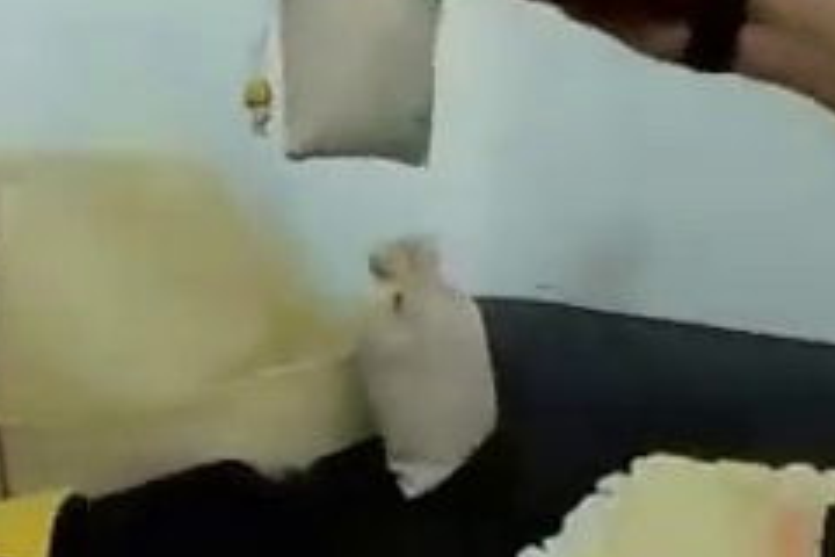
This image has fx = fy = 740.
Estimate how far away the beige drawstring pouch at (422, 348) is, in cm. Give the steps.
Actual span ≈ 11.6 cm
Edge pixels: (401, 241), (448, 480)
Span in the image = √((448 − 401)² + (480 − 241)²) = 244 px
Depth = focal length × actual span / span in the image = 740 × 11.6 / 244 = 35.2 cm
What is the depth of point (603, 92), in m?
0.736
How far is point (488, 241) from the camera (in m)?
0.823
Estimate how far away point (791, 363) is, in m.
0.529
